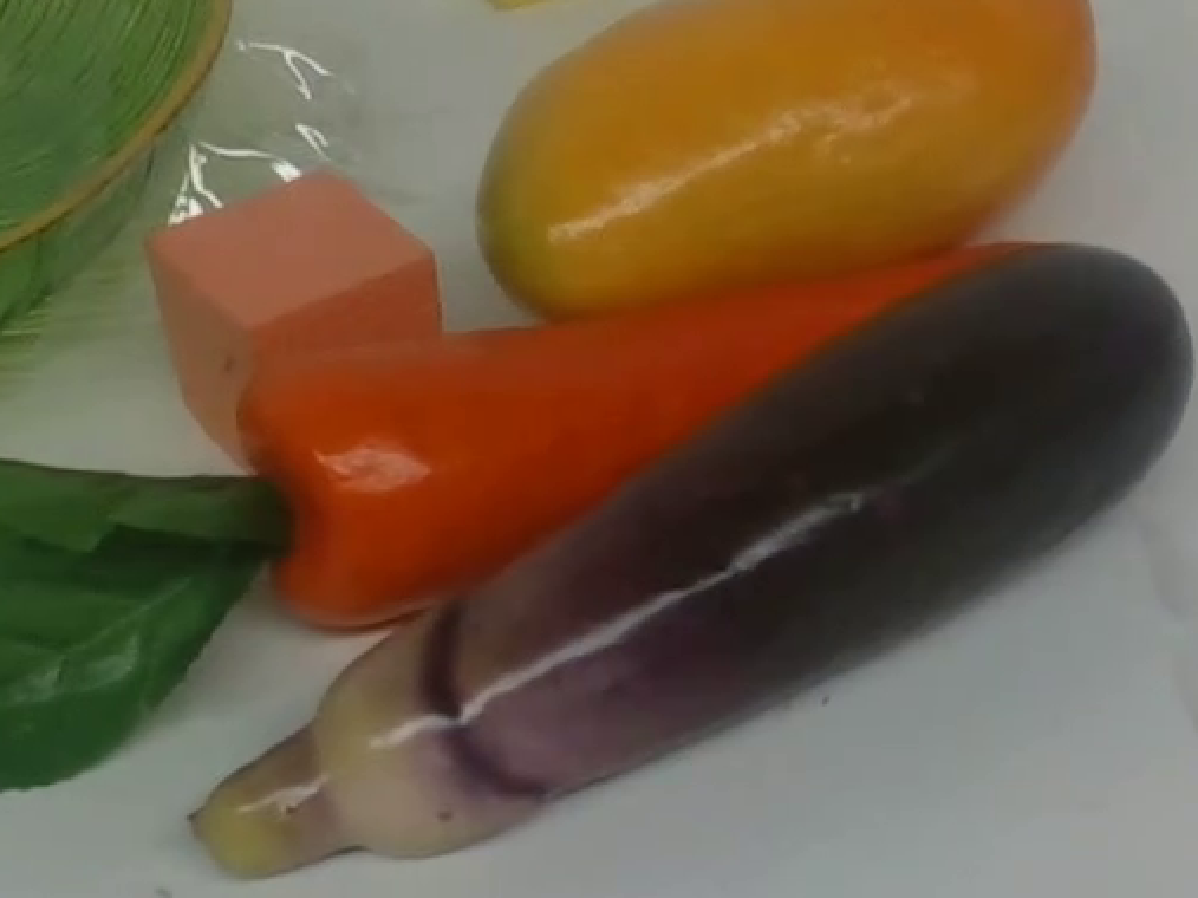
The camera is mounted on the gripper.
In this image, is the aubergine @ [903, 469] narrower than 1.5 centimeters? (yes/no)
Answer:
No.
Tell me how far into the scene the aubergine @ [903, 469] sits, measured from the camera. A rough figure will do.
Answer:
I'd estimate 30 centimeters.
